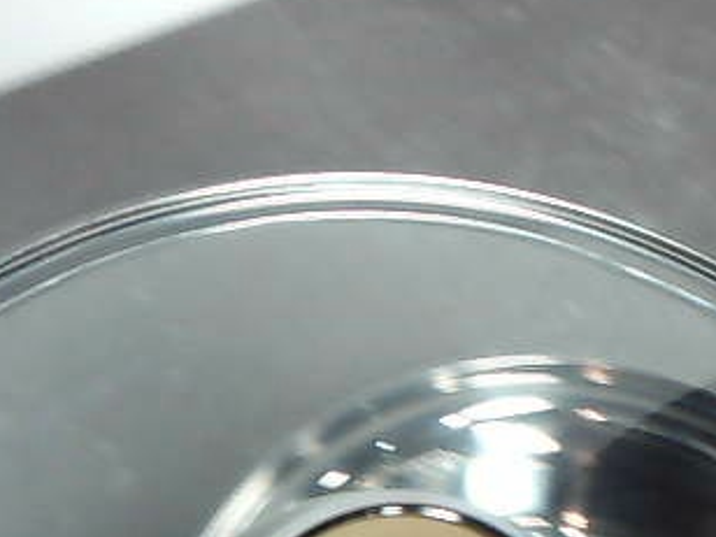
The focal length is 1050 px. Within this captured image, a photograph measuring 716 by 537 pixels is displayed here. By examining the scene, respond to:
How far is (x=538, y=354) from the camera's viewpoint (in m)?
0.180

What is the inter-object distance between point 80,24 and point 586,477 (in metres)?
0.634

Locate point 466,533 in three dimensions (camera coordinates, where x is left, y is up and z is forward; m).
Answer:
(-0.011, -0.028, 0.109)

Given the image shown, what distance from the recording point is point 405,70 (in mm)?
727

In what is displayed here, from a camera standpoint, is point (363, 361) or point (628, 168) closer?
point (363, 361)

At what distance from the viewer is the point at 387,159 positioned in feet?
2.188

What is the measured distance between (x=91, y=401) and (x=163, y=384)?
0.039ft

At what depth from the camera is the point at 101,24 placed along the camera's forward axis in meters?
0.739

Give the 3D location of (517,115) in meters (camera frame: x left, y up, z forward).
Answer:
(-0.102, 0.097, 0.683)

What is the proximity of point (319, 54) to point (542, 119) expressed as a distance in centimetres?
16.9

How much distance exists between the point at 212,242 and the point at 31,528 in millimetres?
57

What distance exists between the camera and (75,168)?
0.688m

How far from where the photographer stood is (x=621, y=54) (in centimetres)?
71.5

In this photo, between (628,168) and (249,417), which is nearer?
(249,417)

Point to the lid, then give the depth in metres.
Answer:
(59, 491), 0.173 metres

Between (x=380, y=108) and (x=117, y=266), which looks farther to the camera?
(x=380, y=108)

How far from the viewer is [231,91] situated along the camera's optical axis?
0.730 m

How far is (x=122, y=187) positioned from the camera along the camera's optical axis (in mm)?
671
